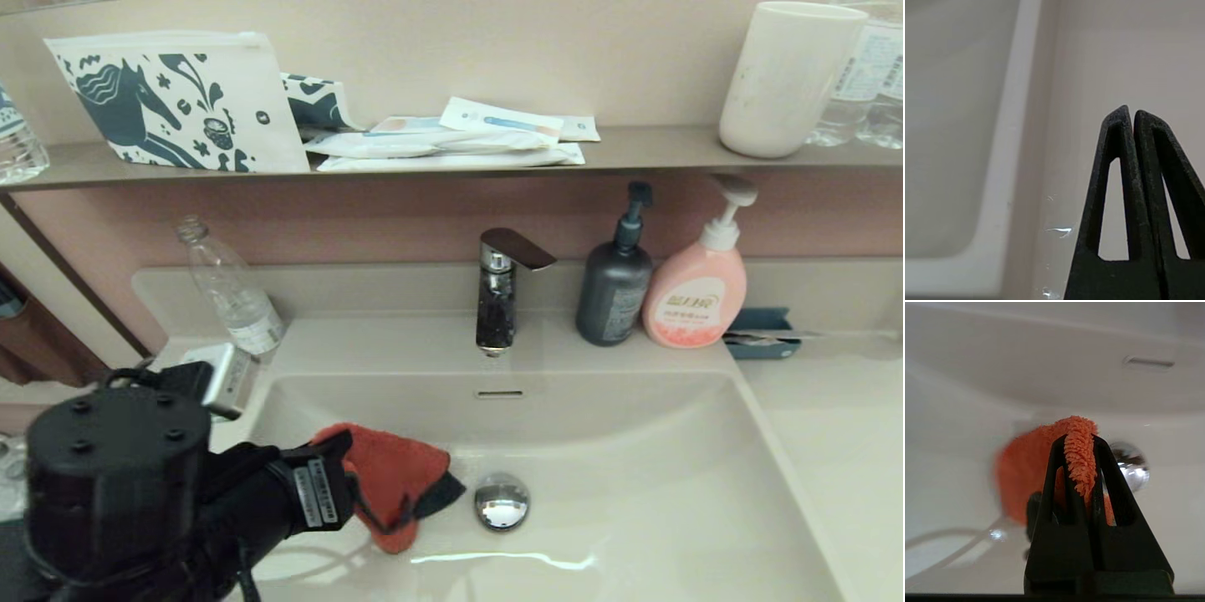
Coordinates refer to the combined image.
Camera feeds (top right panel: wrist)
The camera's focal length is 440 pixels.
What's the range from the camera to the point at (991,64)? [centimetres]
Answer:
34.0 cm
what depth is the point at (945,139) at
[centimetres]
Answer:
33.1 cm
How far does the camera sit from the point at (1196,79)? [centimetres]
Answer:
31.4 cm
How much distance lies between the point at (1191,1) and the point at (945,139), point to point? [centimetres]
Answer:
23.2 cm
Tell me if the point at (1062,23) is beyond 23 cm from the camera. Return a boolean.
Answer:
true
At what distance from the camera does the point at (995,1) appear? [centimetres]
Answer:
37.5 cm
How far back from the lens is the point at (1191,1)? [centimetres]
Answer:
36.0 cm
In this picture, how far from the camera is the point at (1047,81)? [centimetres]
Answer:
31.3 cm
